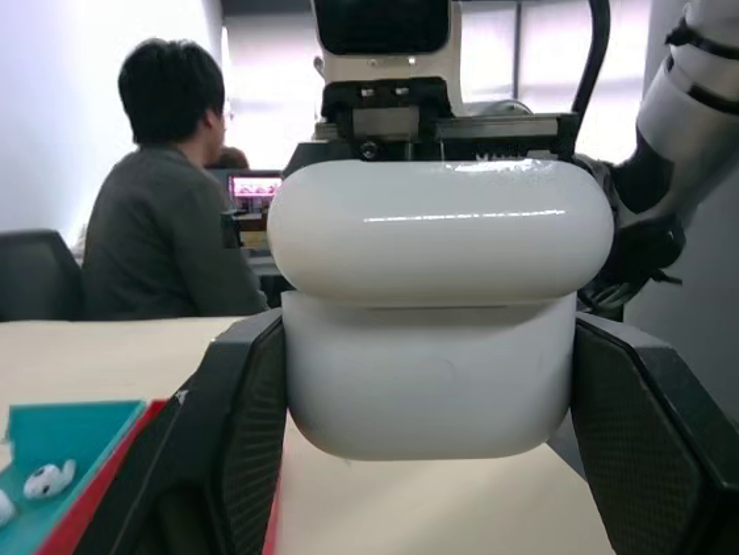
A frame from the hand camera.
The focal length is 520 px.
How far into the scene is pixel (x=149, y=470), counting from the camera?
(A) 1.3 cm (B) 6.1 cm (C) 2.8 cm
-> B
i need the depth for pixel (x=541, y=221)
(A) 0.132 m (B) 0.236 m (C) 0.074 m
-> C
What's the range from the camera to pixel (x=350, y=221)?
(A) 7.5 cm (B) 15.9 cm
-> A
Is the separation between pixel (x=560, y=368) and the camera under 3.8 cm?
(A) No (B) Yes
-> A
